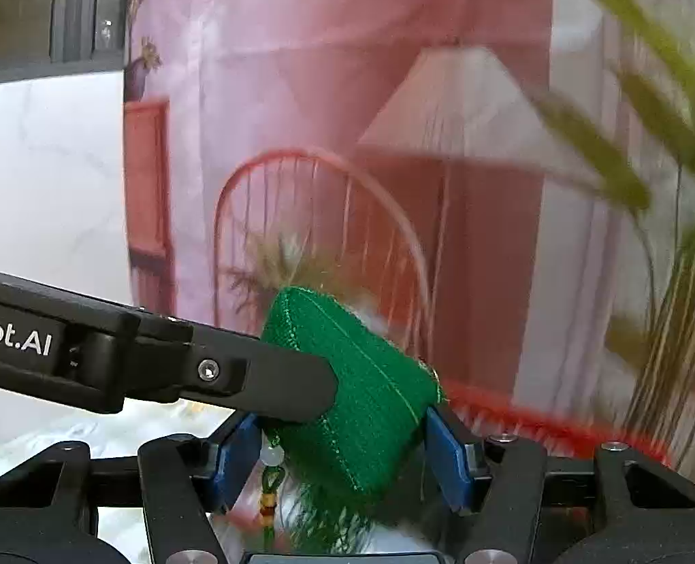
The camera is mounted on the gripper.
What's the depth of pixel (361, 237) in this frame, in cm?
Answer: Roughly 65.3 cm.
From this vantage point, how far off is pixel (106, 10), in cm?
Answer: Roughly 114.7 cm.
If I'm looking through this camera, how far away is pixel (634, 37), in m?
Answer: Roughly 0.409 m.
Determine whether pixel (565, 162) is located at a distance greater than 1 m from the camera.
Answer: No.
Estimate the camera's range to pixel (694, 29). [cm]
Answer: Roughly 36.9 cm.
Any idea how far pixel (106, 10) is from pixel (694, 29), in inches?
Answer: Roughly 53.8 in.
